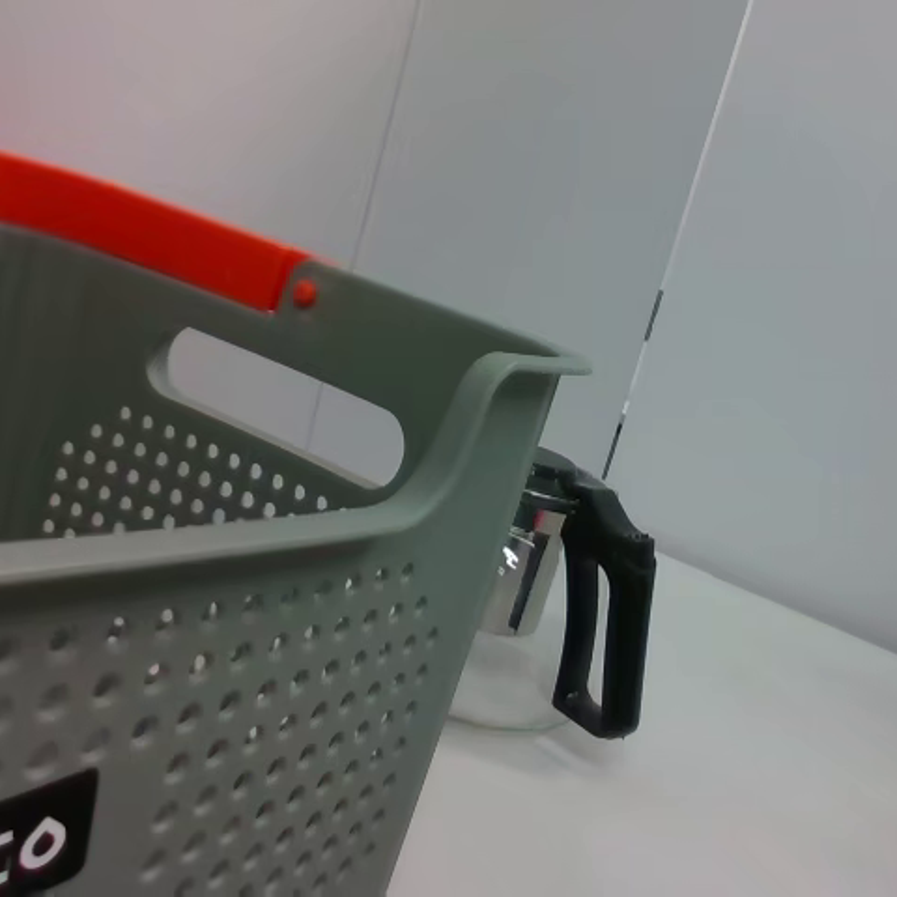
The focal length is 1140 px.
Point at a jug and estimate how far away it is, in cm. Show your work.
Pixel: (527, 668)
Edges: (540, 729), (615, 494)
Apparent size = √((615 - 540)² + (729 - 494)²) = 247 px
Physical size ≈ 11.9 cm
Distance = focal length × physical size / apparent size = 1140 × 11.9 / 247 = 54.9 cm
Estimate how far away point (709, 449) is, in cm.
92.3
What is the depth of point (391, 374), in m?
0.356
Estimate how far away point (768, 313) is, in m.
0.893
